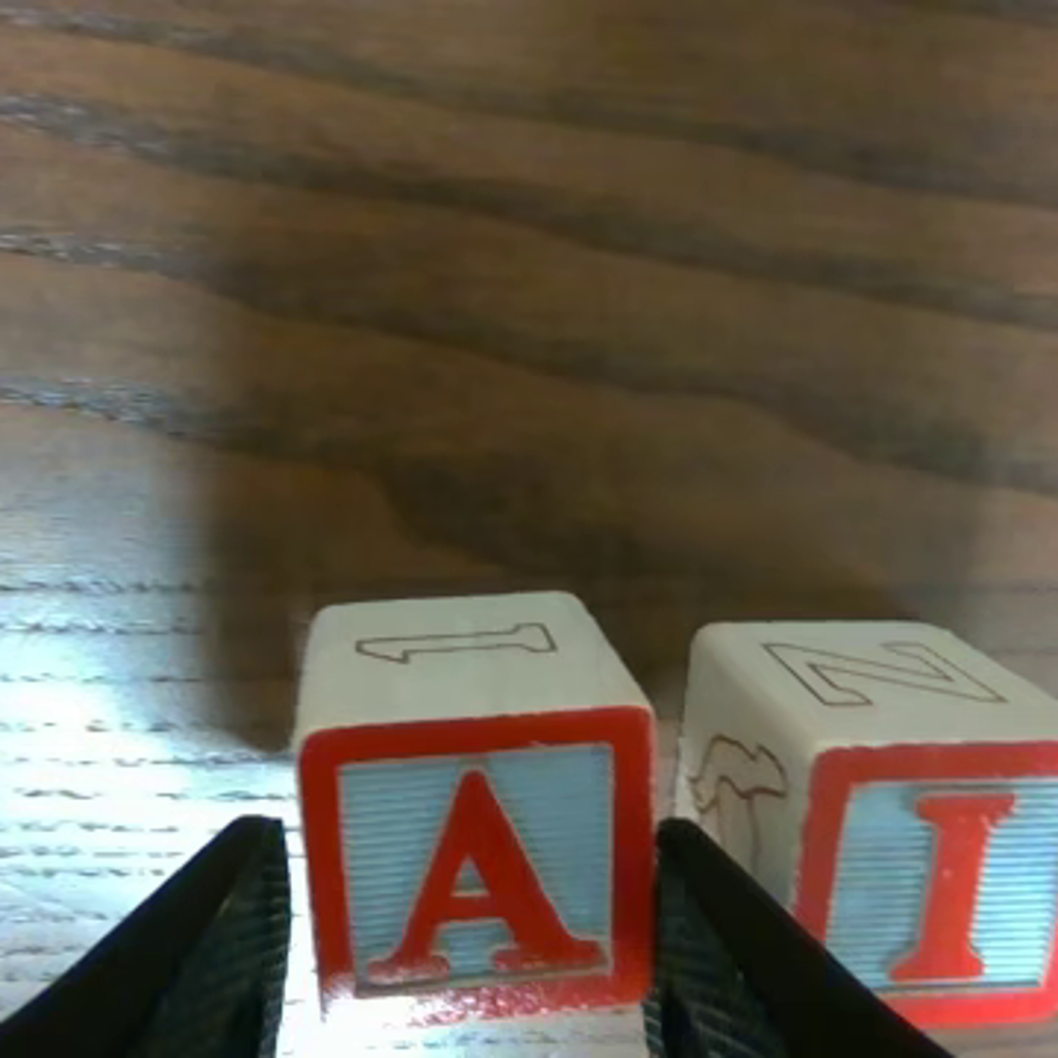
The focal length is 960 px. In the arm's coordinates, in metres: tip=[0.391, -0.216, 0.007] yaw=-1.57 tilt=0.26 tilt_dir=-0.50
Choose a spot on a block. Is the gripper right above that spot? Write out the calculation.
Block: pixel (474, 853)
Spot straight below the gripper: (447, 867)
Gap right in the picture ≈ 0.000 m
Gap up in the picture ≈ 0.010 m
Picture right, in the arm's axes = (cos(yaw), sin(yaw)) = (cos(-1.57), sin(-1.57)) = (0.001, -1.000)
Picture up, in the arm's axes = (-sin(yaw), cos(yaw)) = (1.000, 0.001)
Move = gap right · picture right + gap up · picture up = 0.000 · (0.001, -1.000) + 0.010 · (1.000, 0.001) = (0.010, 0.000) m
New position = tip + move = (0.391, -0.216) + (0.010, 0.000) = (0.401, -0.216) m
Length of the move = √(0.010² + 0.000²) = 0.010 m
Lined up (within 0.02 m)? 0.010 < 0.02, so yes
